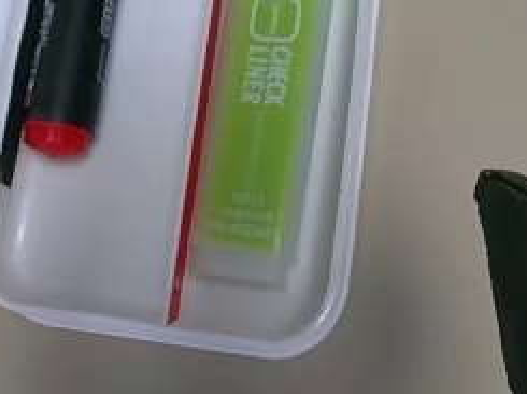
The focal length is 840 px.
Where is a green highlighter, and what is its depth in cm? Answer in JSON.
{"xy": [278, 13], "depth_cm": 20.4}
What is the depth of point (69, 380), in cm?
20.2
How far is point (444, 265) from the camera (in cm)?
19.2
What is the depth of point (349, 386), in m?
0.190
